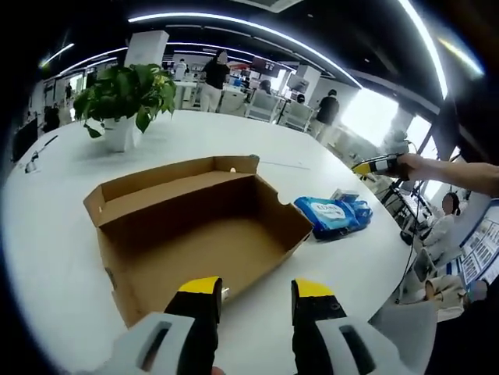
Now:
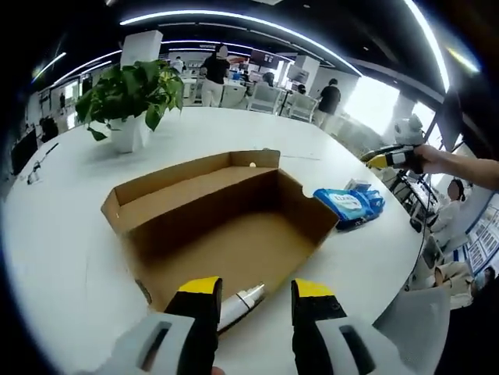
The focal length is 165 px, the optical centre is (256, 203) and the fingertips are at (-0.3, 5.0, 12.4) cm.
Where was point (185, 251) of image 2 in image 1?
[159, 251]
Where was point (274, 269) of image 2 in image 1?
[243, 273]
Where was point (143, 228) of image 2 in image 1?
[120, 223]
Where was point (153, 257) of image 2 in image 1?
[129, 254]
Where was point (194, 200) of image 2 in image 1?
[168, 199]
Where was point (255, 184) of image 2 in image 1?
[231, 189]
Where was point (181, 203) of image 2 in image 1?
[156, 202]
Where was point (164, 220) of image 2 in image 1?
[141, 218]
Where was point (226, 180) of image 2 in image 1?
[201, 183]
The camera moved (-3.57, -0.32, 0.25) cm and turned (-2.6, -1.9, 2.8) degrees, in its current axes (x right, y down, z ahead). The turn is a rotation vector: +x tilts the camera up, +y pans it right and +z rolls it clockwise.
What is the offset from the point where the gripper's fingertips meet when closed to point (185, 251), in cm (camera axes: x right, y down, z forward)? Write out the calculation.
In image 1: (159, 251)
Lens distortion: too large to triangulate
Depth ≈ 23.7 cm
Right of the camera ≈ -11.4 cm
Down from the camera ≈ 7.8 cm
Offset = (right, down, depth) - fingertips = (-11.4, 7.8, 23.7) - (-0.3, 5.0, 12.4) = (-11.1, 2.8, 11.3) cm
Is that point where the fingertips would close? no
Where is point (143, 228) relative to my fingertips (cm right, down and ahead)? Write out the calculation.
In image 1: (120, 223)
Lens distortion: too large to triangulate
Depth ≈ 16.5 cm
Right of the camera ≈ -13.8 cm
Down from the camera ≈ 3.1 cm
Offset = (right, down, depth) - fingertips = (-13.8, 3.1, 16.5) - (-0.3, 5.0, 12.4) = (-13.5, -1.9, 4.1) cm
Is that point where the fingertips would close? no
